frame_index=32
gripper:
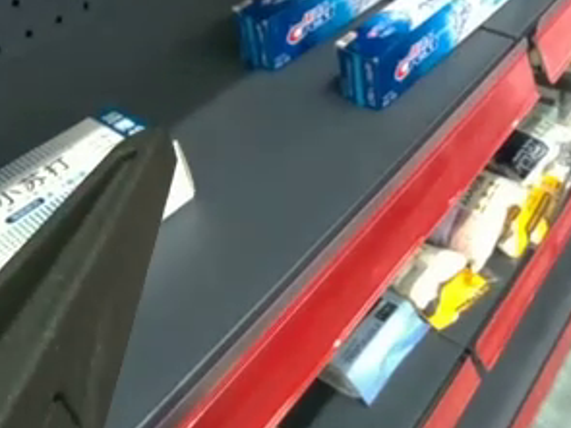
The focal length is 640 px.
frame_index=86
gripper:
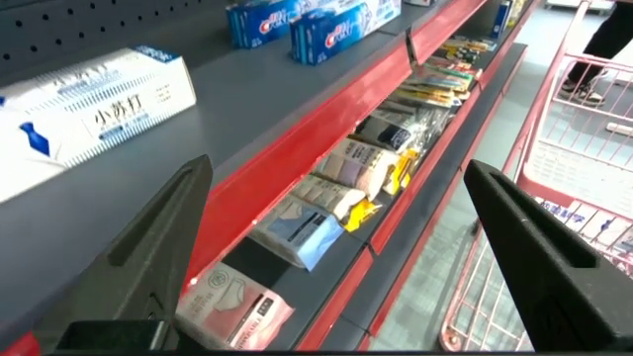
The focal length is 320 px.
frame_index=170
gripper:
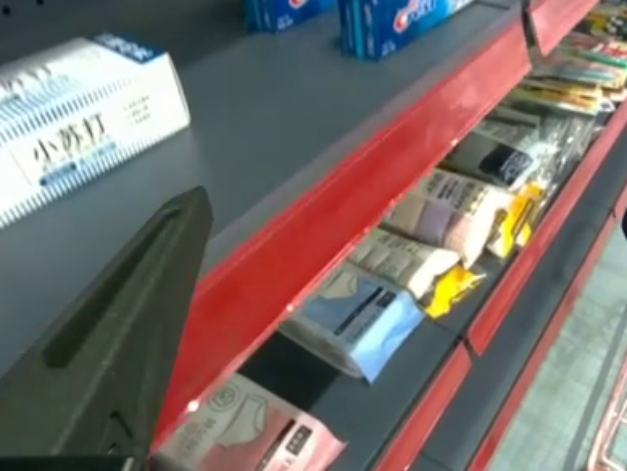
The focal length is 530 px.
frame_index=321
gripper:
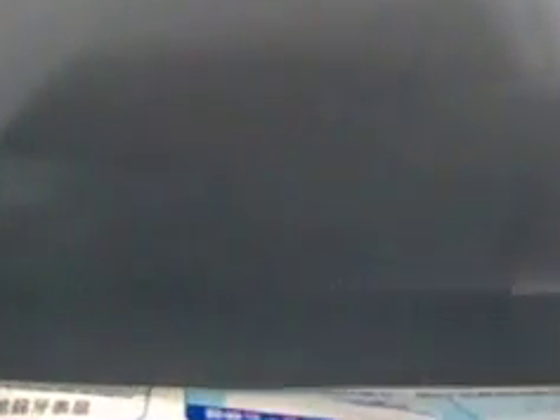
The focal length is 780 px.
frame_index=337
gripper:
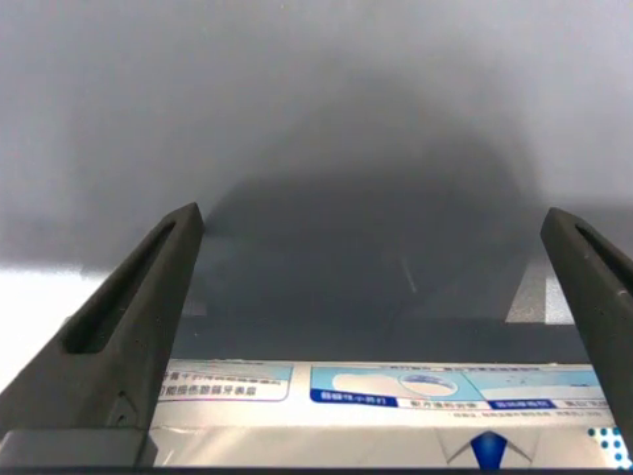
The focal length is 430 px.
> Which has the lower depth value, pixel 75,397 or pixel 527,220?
Pixel 75,397
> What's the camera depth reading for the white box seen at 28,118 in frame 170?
244 mm
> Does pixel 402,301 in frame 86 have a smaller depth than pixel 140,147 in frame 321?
Nope
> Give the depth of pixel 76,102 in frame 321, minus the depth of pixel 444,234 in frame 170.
-620 mm
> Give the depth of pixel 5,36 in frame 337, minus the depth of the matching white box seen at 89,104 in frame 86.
-83 mm
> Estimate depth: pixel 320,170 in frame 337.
137 mm
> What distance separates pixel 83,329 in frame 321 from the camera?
144 mm
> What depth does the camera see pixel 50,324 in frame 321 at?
144 mm
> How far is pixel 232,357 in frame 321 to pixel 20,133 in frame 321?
57 mm
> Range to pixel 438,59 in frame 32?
430 mm
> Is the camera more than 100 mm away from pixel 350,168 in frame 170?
Yep
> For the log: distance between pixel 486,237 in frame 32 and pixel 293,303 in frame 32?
561 mm
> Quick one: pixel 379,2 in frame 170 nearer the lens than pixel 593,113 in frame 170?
Yep
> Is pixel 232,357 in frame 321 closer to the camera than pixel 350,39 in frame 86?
Yep
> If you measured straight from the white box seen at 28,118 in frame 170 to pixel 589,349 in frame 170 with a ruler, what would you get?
1287 mm
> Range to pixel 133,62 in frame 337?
134 mm
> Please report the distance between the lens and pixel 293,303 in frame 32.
312 mm
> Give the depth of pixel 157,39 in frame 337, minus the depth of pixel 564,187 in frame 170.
-732 mm
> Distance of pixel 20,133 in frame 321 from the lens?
141 mm
